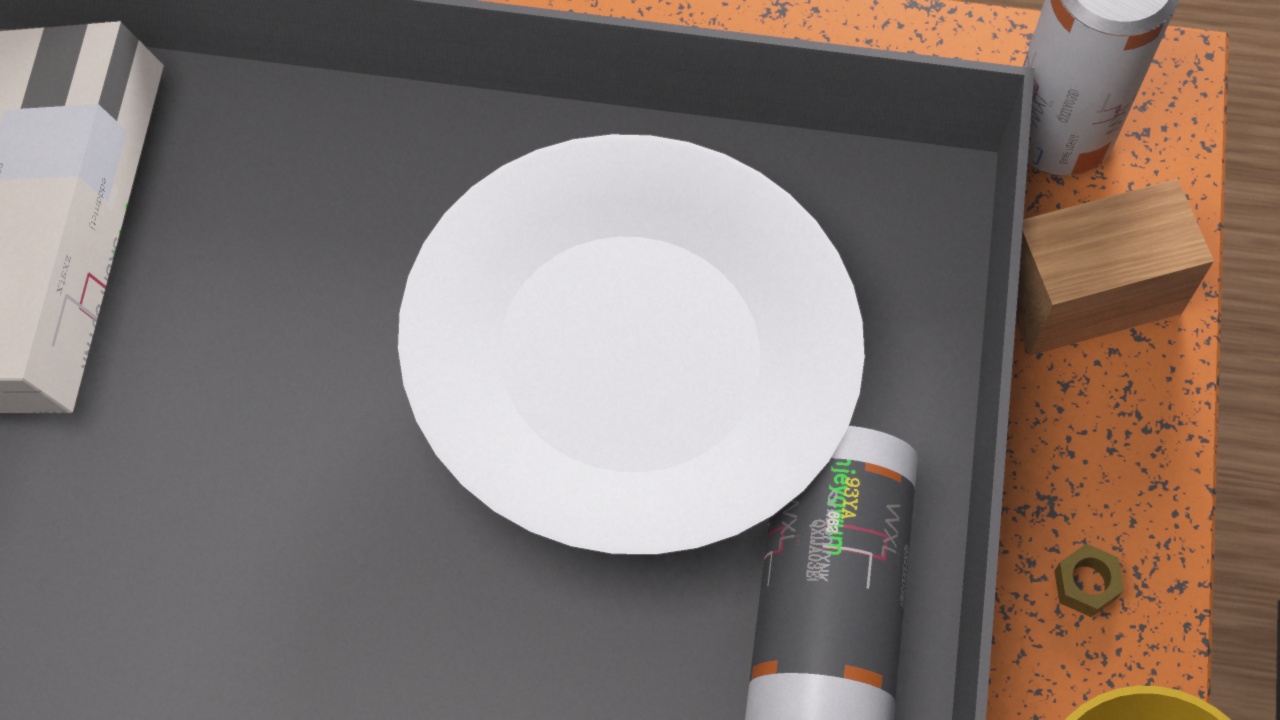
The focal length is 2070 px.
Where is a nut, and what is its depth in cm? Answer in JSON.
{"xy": [1097, 563], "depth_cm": 90.3}
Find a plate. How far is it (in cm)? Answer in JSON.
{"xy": [631, 344], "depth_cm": 89.6}
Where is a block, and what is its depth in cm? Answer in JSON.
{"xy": [1108, 266], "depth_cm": 90.5}
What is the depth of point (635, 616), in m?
0.899
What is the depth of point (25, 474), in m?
0.922
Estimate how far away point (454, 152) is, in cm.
98.6
